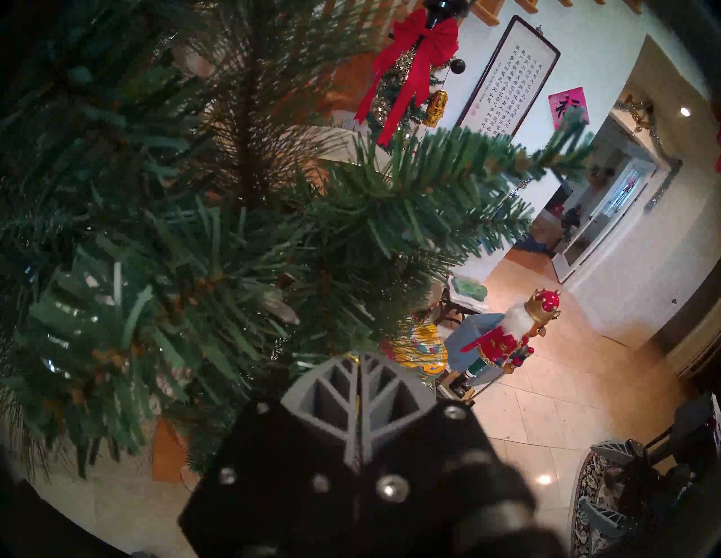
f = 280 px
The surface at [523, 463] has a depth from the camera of 137.7 cm.
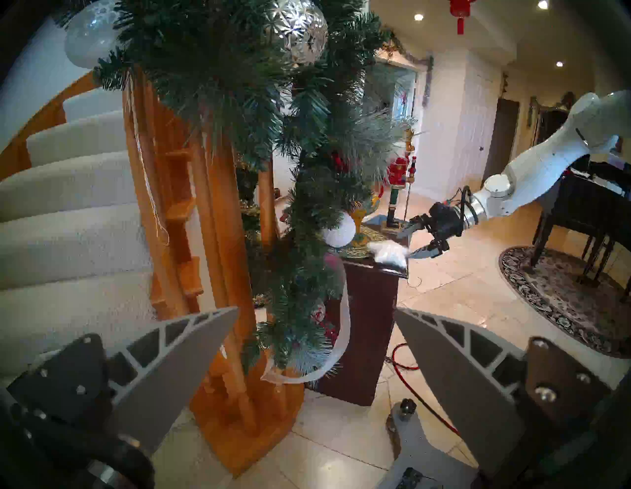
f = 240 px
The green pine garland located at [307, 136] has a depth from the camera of 29.0 cm.
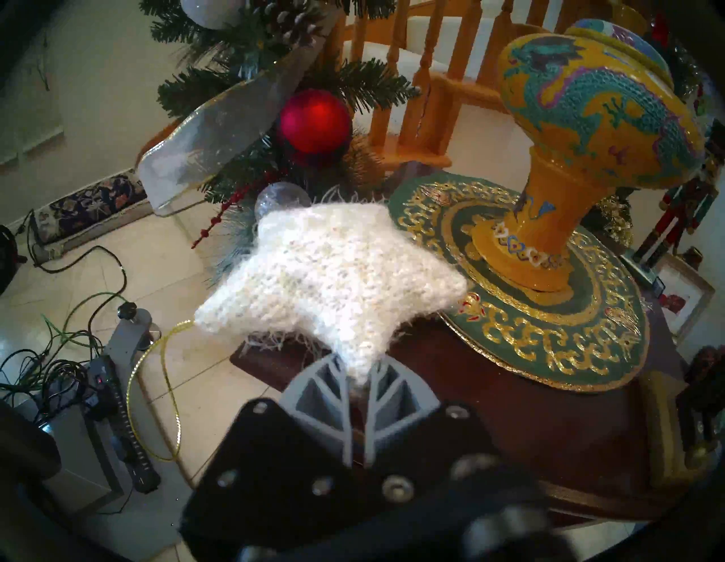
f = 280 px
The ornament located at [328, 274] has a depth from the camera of 12.3 cm.
